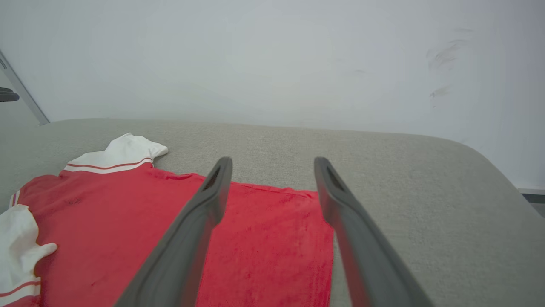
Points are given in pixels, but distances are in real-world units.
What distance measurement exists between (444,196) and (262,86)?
487 millimetres

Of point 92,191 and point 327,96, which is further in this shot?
point 327,96

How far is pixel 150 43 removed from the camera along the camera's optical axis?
1.953 feet

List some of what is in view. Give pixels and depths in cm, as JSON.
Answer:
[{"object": "garment", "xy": [264, 238], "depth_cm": 22.9}]

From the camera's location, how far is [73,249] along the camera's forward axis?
0.763 feet

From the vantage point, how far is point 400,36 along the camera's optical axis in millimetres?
467

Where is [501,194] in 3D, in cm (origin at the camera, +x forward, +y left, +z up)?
(27.5, -32.5, -6.4)

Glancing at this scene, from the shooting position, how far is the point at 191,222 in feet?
0.227

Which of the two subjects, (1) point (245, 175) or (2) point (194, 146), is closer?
(1) point (245, 175)

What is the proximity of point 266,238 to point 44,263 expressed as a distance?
10.12 inches

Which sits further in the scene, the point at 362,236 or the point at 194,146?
the point at 194,146

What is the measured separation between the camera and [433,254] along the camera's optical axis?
209 mm

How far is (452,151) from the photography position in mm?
363

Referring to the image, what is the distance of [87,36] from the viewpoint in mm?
623

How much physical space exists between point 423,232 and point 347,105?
16.47 inches

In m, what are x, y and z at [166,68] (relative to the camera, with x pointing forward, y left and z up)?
(0.628, 0.317, 0.246)

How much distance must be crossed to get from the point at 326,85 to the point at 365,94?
10.6 centimetres

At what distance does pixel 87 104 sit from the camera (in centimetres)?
78.7
